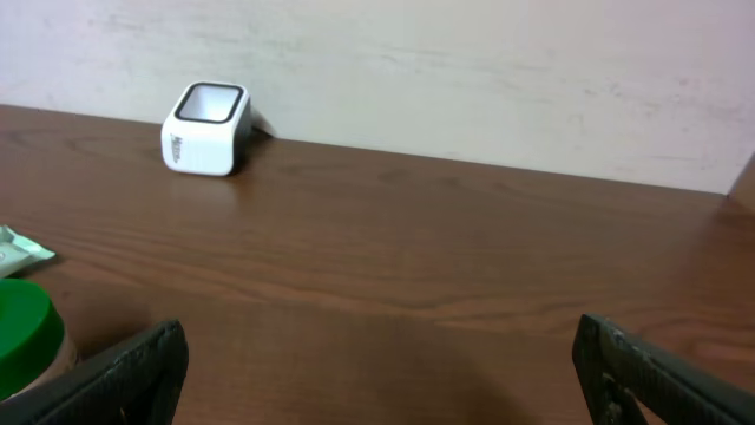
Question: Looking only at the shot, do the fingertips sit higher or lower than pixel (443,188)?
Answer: The fingertips are lower in the shot.

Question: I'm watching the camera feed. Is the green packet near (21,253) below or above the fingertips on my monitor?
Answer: The green packet near (21,253) appears above the fingertips in the image.

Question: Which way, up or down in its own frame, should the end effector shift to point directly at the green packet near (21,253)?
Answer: It's down in the gripper's frame.

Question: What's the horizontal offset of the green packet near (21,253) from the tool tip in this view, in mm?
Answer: Just about 291 mm left.

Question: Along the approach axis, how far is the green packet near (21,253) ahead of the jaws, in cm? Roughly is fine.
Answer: Something like 20 cm.

